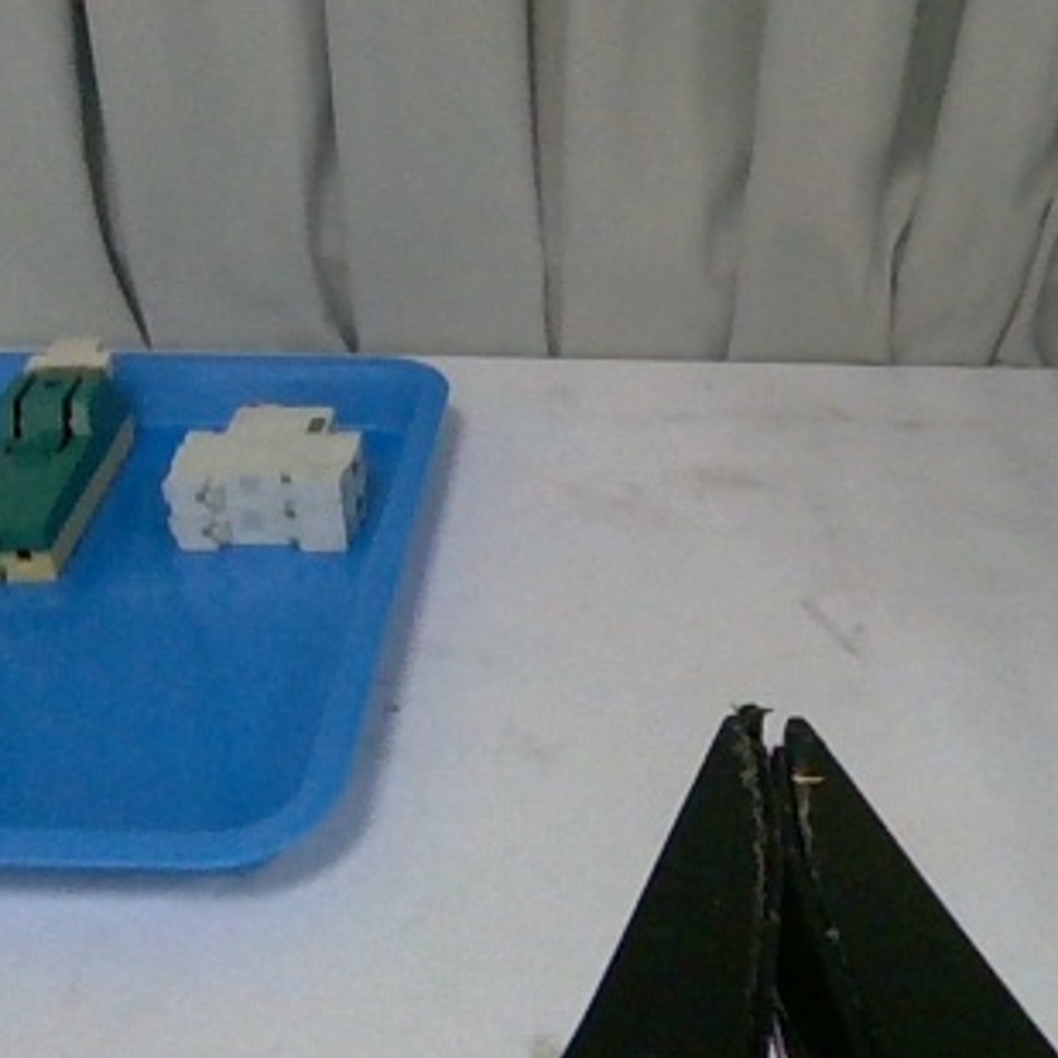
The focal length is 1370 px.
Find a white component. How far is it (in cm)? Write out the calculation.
Location: (275, 481)
Opposite edges: (169, 475), (361, 480)
Size in the image = √((361 − 169)² + (480 − 475)²) = 192 px
Real size ≈ 8.0 cm
Depth = focal length × real size / size in the image = 1370 × 8.0 / 192 = 57.1 cm
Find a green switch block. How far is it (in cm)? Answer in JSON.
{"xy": [35, 494], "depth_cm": 58.0}
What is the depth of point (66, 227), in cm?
70.3
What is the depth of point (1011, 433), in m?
0.682
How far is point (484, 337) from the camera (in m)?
0.736
